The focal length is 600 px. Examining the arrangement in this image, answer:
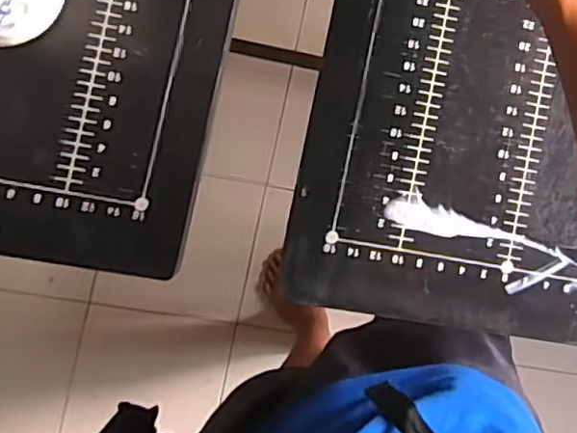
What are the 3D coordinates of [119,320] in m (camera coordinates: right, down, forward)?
(-0.350, 0.211, 1.547)

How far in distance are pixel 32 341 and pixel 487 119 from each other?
1331 millimetres

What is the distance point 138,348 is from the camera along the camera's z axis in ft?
5.109

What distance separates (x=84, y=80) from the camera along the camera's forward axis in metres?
0.544

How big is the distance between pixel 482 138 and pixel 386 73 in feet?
0.341

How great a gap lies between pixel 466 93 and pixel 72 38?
334 millimetres

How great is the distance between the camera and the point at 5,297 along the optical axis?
1.582 m

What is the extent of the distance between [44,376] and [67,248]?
3.668 ft

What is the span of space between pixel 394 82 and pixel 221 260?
1.023 m

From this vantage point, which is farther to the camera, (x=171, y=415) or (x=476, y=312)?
(x=171, y=415)

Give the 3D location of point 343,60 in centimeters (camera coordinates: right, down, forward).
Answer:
(4.8, -13.7, 51.7)

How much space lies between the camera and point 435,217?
1.750ft

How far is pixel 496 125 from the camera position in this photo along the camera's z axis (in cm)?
51.3

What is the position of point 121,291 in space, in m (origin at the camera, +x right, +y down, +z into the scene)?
(-0.346, 0.147, 1.528)

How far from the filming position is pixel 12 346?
1591mm

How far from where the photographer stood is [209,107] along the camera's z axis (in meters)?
0.541

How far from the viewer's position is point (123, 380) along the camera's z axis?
1568 mm

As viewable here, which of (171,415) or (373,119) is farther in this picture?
(171,415)

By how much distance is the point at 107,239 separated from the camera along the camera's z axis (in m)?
0.561

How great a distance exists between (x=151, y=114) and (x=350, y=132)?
0.166m
